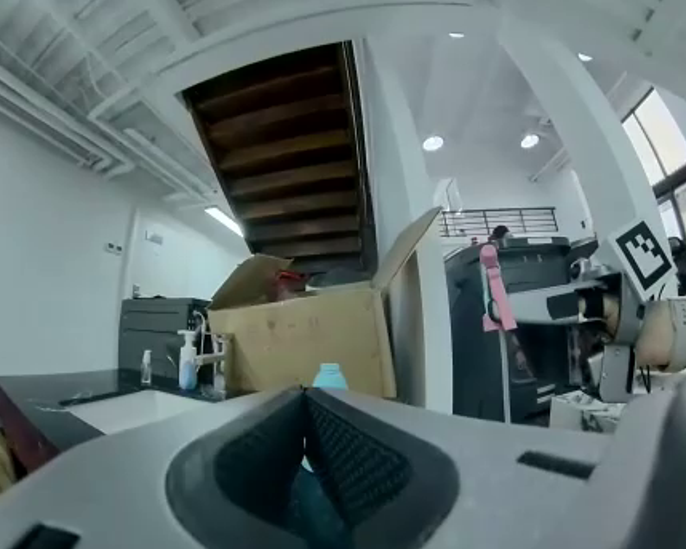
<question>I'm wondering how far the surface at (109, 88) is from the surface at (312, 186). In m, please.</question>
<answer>Approx. 1.968 m.</answer>
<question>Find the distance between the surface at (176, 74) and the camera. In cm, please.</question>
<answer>Approx. 109.9 cm.</answer>
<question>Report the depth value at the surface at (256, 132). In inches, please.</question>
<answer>Approx. 67.2 in.</answer>
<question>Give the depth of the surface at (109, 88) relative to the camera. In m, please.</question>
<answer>Approx. 1.057 m.</answer>
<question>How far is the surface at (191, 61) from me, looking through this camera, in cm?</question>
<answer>Approx. 104.7 cm.</answer>
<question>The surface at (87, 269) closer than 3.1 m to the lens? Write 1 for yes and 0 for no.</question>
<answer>1</answer>
